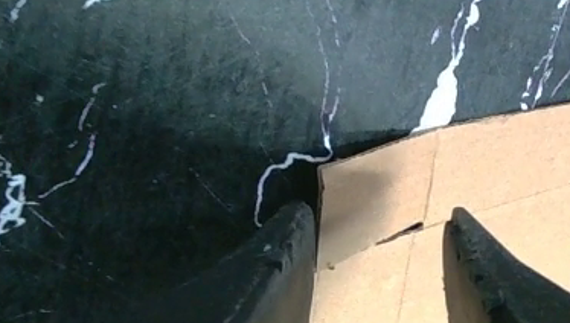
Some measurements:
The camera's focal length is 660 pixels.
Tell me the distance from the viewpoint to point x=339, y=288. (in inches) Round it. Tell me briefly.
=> I'd say 7 inches.
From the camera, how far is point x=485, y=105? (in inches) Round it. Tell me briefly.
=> The camera is 7 inches from point x=485, y=105.
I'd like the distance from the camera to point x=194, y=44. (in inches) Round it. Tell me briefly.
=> Depth: 5 inches.
